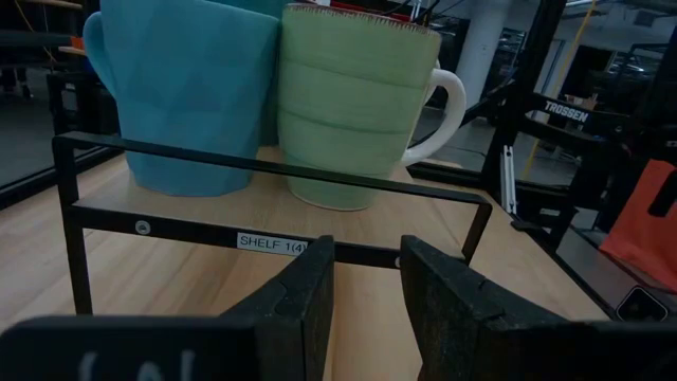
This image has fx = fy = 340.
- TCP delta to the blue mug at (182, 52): left by 82 mm, up by 63 mm and forward by 70 mm
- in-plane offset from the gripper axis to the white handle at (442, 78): right by 53 mm and up by 50 mm
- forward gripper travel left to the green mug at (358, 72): 76 mm
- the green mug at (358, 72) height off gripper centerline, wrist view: up by 54 mm
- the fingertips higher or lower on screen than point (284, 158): lower
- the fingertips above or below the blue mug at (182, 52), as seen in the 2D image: below
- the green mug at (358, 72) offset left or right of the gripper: left by 2 mm
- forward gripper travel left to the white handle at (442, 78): 129 mm
